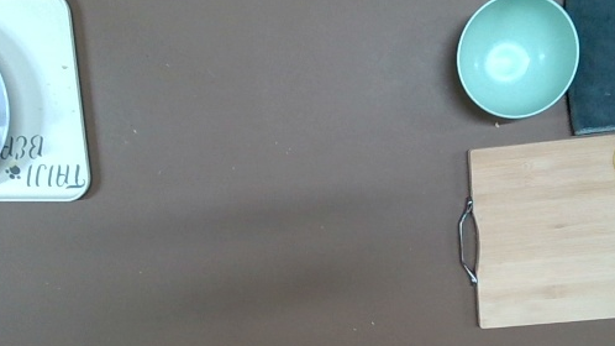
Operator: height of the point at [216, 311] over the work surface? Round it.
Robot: It's 0 centimeters up.
